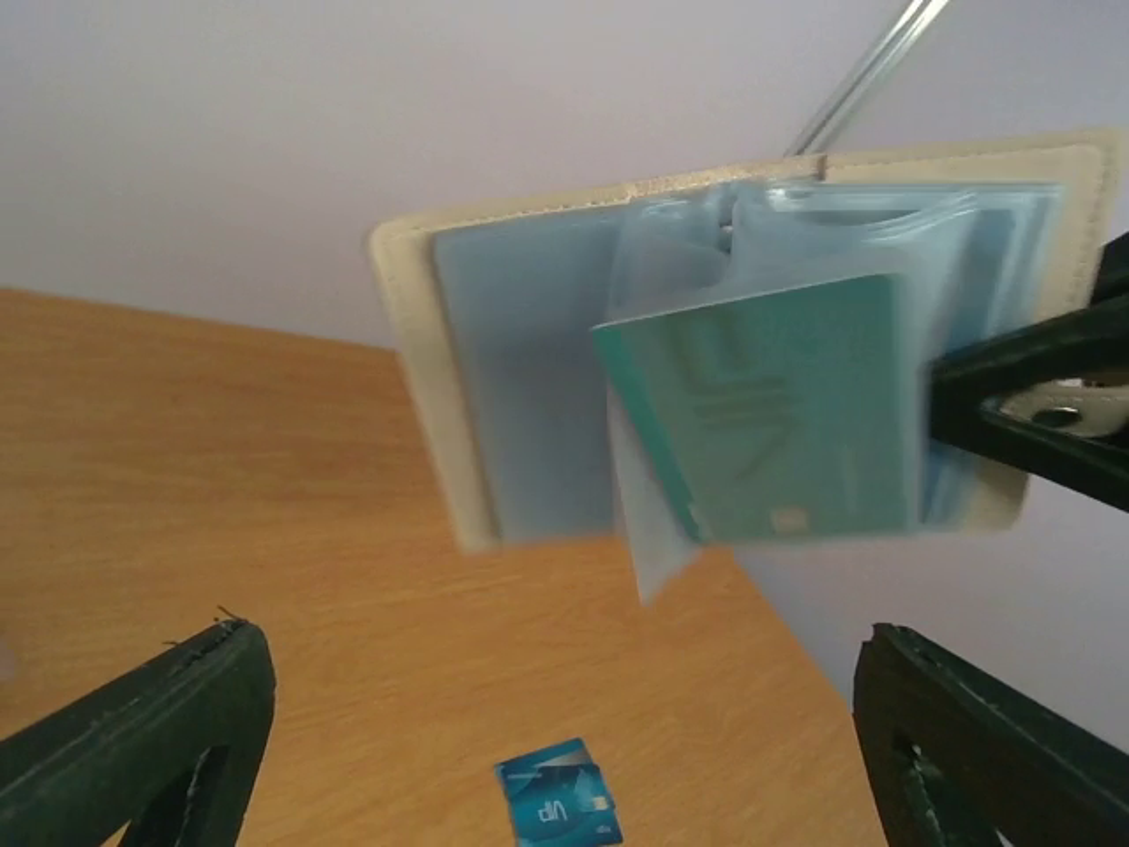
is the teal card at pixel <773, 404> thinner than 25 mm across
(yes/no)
no
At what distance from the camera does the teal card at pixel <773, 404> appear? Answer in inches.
Depth: 5.8 in.
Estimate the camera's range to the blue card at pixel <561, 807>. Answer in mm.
Roughly 454 mm from the viewpoint.
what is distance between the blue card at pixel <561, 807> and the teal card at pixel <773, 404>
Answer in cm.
The distance is about 40.3 cm.
